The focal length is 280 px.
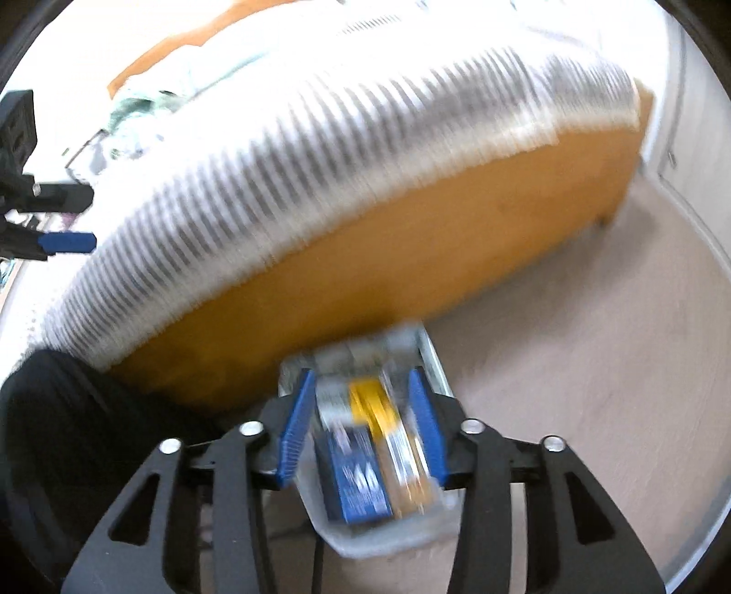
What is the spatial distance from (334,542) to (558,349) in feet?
1.710

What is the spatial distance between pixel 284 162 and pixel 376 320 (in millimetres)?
295

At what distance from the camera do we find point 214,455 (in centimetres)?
6.3

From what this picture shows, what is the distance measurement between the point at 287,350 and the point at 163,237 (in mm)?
258

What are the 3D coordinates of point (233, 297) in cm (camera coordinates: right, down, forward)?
(-13.5, -0.5, 26.9)

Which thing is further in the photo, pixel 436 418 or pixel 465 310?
pixel 465 310

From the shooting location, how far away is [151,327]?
23.8cm

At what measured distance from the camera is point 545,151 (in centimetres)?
26.1

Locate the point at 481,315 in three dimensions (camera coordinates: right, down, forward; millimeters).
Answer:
(244, 27, 553)

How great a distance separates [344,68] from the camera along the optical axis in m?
0.209

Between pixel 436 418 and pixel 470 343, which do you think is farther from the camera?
pixel 470 343

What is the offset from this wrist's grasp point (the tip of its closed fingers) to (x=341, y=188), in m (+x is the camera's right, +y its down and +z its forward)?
(-0.020, -0.129, 0.087)

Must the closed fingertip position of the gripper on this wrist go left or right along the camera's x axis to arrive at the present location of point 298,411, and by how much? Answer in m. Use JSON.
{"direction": "left", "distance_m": 0.024}

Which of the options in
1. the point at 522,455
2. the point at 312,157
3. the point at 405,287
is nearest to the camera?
the point at 522,455

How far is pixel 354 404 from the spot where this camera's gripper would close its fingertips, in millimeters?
301

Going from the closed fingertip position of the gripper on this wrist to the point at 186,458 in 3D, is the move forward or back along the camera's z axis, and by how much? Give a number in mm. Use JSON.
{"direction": "back", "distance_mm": 68}

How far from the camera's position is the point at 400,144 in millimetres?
201

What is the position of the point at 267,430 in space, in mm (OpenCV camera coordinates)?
(-30, 40, 78)

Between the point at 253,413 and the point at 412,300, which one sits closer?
the point at 412,300

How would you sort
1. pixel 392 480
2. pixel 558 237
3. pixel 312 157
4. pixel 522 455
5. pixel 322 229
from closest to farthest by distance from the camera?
pixel 522 455
pixel 312 157
pixel 322 229
pixel 392 480
pixel 558 237

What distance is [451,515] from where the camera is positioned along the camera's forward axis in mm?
271

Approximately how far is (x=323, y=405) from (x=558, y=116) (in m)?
0.499

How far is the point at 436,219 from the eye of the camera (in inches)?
11.85

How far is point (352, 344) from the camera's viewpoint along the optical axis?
0.367 m

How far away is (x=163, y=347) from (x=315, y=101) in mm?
315

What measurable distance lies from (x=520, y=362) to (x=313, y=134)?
519 mm

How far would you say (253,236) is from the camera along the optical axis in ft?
0.718
